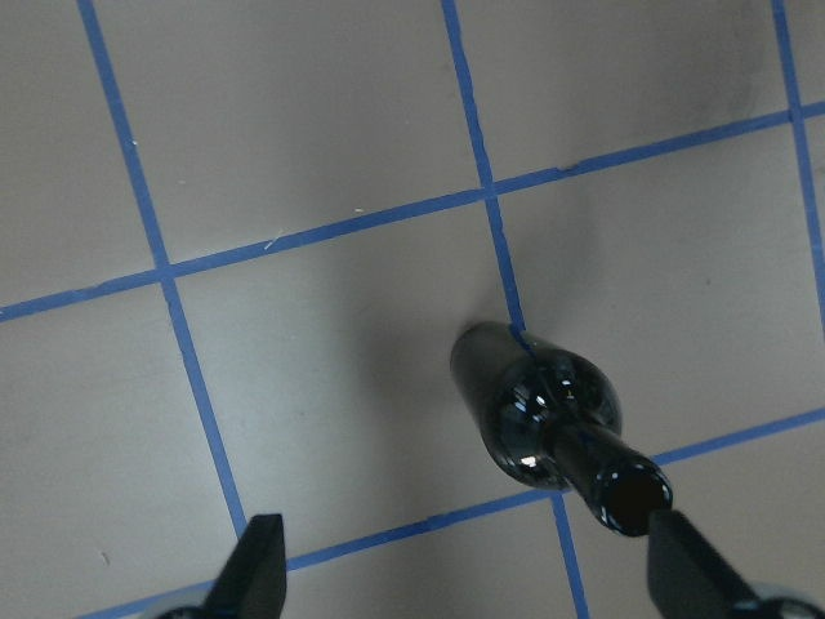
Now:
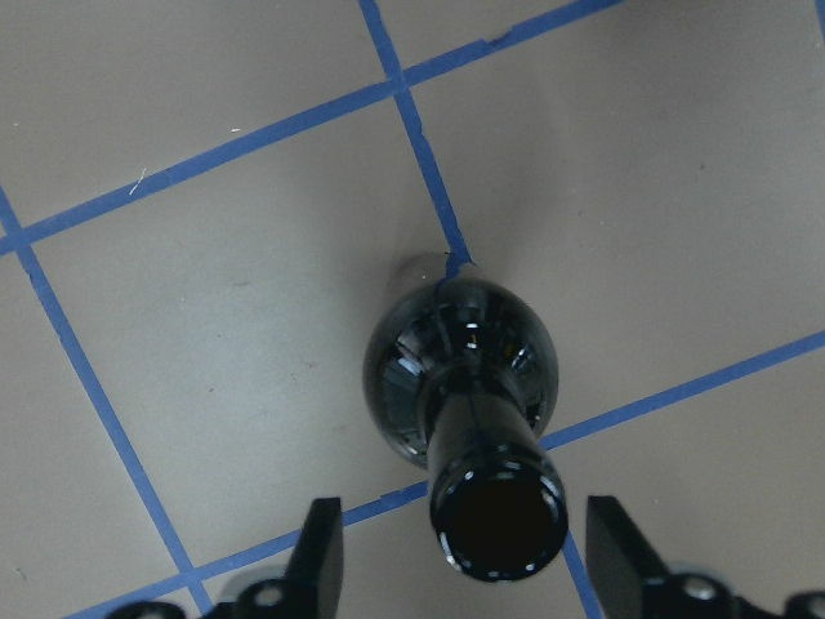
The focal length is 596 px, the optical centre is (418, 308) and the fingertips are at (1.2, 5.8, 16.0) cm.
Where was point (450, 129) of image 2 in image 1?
[523, 230]
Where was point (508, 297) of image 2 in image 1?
[587, 364]
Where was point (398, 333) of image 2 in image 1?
[514, 385]
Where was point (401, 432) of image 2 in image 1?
[509, 451]
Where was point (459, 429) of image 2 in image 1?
[589, 446]
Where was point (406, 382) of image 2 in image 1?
[518, 417]
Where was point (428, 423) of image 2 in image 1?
[547, 444]
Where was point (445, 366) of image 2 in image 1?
[555, 411]
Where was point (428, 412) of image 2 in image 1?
[545, 436]
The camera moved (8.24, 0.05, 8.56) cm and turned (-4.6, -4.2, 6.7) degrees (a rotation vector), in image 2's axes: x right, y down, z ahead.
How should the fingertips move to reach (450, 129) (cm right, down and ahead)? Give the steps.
Match in image 1: (523, 230)
Lens distortion: small
Corrected for the turn = (523, 230) rotated by (4.6, 4.2, -6.7) degrees = (558, 164)
Disparity in x = 558 - 450 = 108 px
Pixels from centre = 558 - 418 = 140 px
Depth = (focal length * move right - pixels from centre * move ahead) / disparity = (596 * 8.24 - 140 * 8.56) / 108 = (4911.04 - 1198.4) / 108 = 3712.64 / 108 = 34.4 cm
Right of the camera = (x - centre x) * depth / focal length = (450 - 418) * 34.4 / 596 = 1.8 cm
Down from the camera = (y - centre y) * depth / focal length = (129 - 308) * 34.4 / 596 = -10.3 cm
From the fingertips = (right, down, depth) - fingertips = (1.8, -10.3, 34.4) - (1.2, 5.8, 16.0) = (0.6, -16.1, 18.4) cm
Between the fingers? no
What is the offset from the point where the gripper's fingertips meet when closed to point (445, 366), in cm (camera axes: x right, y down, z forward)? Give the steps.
Match in image 1: (555, 411)
Lens distortion: small
Corrected for the turn = (555, 411) rotated by (4.6, 4.2, -6.7) degrees = (609, 345)
Disparity in x = 609 - 445 = 164 px
Pixels from centre = 609 - 418 = 191 px
Depth = (focal length * move right - pixels from centre * move ahead) / disparity = (596 * 8.24 - 191 * 8.56) / 164 = (4911.04 - 1634.96) / 164 = 3276.08 / 164 = 20.0 cm
Right of the camera = (x - centre x) * depth / focal length = (445 - 418) * 20.0 / 596 = 0.9 cm
Down from the camera = (y - centre y) * depth / focal length = (366 - 308) * 20.0 / 596 = 1.9 cm
From the fingertips = (right, down, depth) - fingertips = (0.9, 1.9, 20.0) - (1.2, 5.8, 16.0) = (-0.3, -3.9, 4.0) cm
Between the fingers? no
